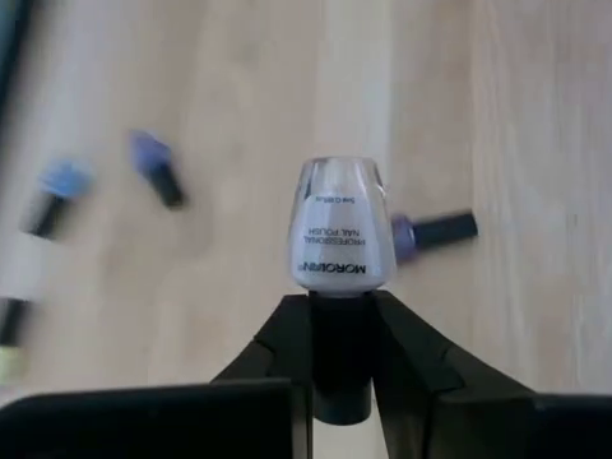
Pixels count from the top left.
How far apart are the surface at (55, 184) and the surface at (476, 75) in real space, point to point?
(1) 291 millimetres (2) 136 millimetres (3) 199 millimetres (4) 93 millimetres
1
Which lies at the greater depth: the surface at (111, 250) or the surface at (504, 253)?
(1) the surface at (504, 253) (2) the surface at (111, 250)
2
Could you work out the distance between the surface at (184, 376) and the surface at (592, 23)?
(1) 159 millimetres (2) 321 millimetres
2
How far from the surface at (111, 250) is the surface at (509, 190)?
(1) 436 millimetres (2) 744 millimetres (3) 150 millimetres (4) 255 millimetres
4
Depth check: which is nearer the camera, the surface at (55, 184) or the surface at (592, 23)?
(1) the surface at (55, 184) (2) the surface at (592, 23)
2
Looking at this photo, what's the depth of the surface at (184, 376)?
(1) 246 millimetres (2) 390 millimetres
1
What distance is the surface at (509, 190) from the camera at?
(1) 22 millimetres (2) 48 millimetres (3) 104 millimetres (4) 229 millimetres
4
